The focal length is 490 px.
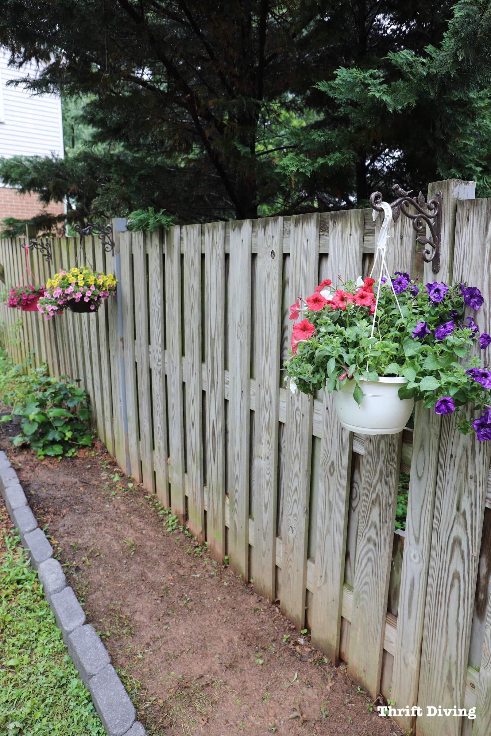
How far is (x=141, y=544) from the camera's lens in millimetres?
3111

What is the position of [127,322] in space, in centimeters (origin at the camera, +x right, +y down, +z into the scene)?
(-91, -35, 374)

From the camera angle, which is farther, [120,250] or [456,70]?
[120,250]

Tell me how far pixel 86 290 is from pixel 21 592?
195 centimetres

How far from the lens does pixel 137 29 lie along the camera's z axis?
12.6ft

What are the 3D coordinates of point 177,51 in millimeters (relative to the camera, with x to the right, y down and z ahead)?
(-562, -2609, 3998)

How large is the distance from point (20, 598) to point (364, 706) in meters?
1.82

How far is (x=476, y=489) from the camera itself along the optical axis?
147cm

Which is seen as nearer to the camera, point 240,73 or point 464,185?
point 464,185

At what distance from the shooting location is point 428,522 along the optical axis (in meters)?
1.64

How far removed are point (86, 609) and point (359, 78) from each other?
3.14m

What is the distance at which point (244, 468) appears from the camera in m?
2.60

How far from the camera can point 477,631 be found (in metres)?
1.55

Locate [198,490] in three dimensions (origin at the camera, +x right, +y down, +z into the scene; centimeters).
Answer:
(-30, 78, 306)

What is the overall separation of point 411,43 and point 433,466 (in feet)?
11.5

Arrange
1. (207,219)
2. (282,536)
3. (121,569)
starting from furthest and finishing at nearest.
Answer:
1. (207,219)
2. (121,569)
3. (282,536)

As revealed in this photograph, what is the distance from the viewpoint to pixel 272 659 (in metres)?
2.20

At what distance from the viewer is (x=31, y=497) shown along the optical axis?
11.6ft

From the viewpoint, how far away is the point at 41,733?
1896 mm

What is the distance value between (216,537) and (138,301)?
5.70 ft

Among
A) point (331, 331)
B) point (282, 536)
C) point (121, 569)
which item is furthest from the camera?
point (121, 569)

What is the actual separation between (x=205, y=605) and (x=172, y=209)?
12.0ft

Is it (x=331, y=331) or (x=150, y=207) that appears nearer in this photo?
(x=331, y=331)
